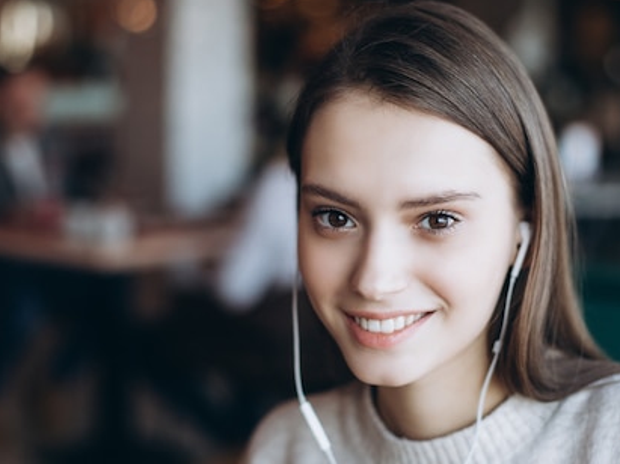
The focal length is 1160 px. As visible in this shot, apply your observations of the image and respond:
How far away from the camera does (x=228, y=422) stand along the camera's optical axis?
4.37m

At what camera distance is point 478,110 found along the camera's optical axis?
46.5 inches

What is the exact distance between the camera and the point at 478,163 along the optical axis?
1181mm

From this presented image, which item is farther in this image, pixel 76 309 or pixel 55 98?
pixel 55 98

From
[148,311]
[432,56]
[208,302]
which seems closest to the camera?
[432,56]

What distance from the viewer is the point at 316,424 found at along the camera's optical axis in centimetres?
131

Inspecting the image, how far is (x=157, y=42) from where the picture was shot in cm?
717

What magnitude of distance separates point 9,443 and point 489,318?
3.76 meters

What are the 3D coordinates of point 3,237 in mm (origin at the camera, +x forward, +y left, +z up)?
(4300, 1127, -19)

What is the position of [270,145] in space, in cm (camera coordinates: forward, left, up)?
(893, 30, 67)

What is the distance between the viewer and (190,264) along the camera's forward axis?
5.20 m

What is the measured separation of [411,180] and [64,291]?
389cm

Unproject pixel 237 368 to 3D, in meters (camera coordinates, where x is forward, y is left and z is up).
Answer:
(3.96, 0.25, -0.46)

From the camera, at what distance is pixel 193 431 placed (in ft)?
15.7

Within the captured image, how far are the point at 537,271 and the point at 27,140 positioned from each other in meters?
4.23

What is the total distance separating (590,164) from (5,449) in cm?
438

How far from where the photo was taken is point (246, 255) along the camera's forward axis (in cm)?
395

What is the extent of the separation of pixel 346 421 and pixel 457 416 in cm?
17

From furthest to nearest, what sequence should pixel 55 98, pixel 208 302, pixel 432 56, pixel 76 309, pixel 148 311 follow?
pixel 55 98 > pixel 148 311 > pixel 76 309 > pixel 208 302 > pixel 432 56

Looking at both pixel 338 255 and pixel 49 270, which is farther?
pixel 49 270

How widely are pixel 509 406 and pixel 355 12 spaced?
487 mm

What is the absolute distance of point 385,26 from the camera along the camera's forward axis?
1251 mm

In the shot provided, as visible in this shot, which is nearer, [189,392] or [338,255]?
[338,255]
